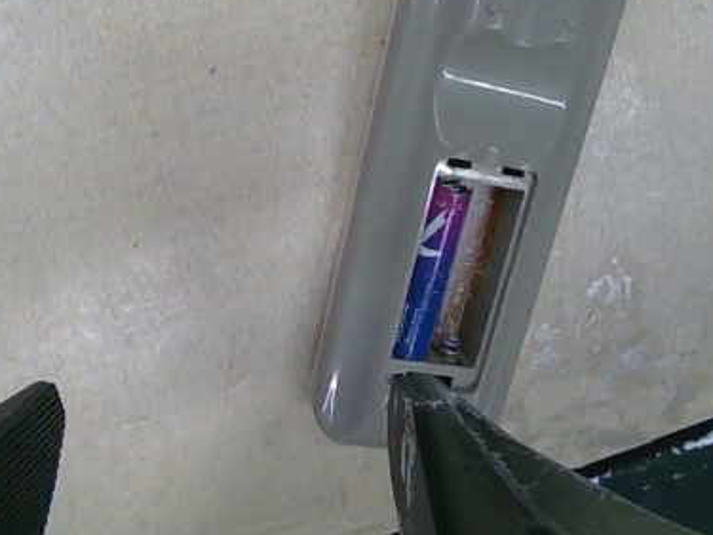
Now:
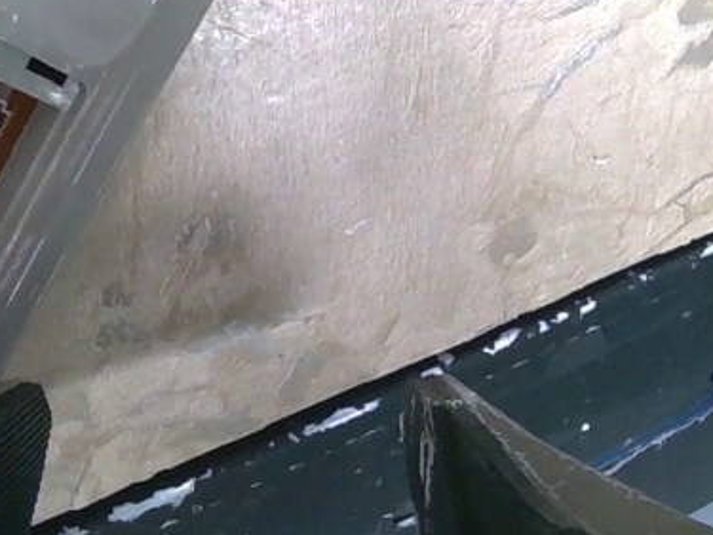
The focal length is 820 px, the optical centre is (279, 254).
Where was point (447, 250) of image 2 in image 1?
out of view
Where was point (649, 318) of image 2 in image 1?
out of view
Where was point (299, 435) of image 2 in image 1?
[680, 449]
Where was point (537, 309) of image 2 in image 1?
out of view
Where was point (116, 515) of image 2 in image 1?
hidden
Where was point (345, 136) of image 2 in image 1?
[707, 216]
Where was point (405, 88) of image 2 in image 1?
out of view
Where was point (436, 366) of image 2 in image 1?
out of view
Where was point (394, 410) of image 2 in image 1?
out of view
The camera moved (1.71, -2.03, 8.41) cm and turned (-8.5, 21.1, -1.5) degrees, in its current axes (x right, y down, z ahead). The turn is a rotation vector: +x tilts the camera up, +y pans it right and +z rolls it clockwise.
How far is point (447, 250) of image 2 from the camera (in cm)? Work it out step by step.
Same point in image 1: out of view, so can't triangulate
Estimated depth ≈ 18.0 cm
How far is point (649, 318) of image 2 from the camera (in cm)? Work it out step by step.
Same point in image 1: out of view, so can't triangulate
Estimated depth ≈ 22.1 cm
